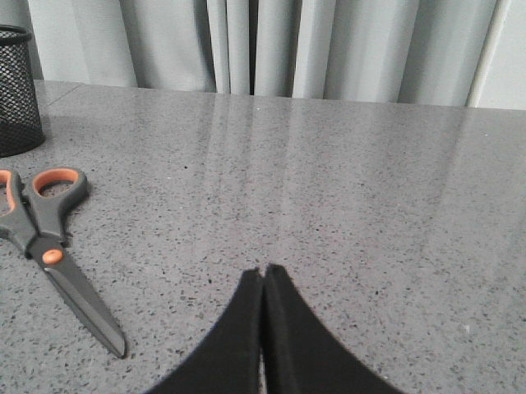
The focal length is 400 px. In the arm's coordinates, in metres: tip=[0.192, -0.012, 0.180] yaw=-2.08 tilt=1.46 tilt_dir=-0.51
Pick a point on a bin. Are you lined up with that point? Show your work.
Bin: at (16, 89)
Spot straight below the gripper: below the image
Gap right in the image ≈ -0.207 m
Gap up in the image ≈ 0.256 m
Image right, in the arm's axes = (cos(yaw), sin(yaw)) = (cos(-2.08), sin(-2.08)) = (-0.487, -0.873)
Image up, in the arm's axes = (-sin(yaw), cos(yaw)) = (0.873, -0.487)
Move = gap right × image right + gap up × image up = -0.207 × (-0.487, -0.873) + 0.256 × (0.873, -0.487) = (0.324, 0.056) m
New position = tip + move = (0.192, -0.012) + (0.324, 0.056) = (0.516, 0.044) m
Length of the move = √(0.324² + 0.056²) = 0.329 m
Lined up (within 0.02 m)? 0.329 ≥ 0.02, so no
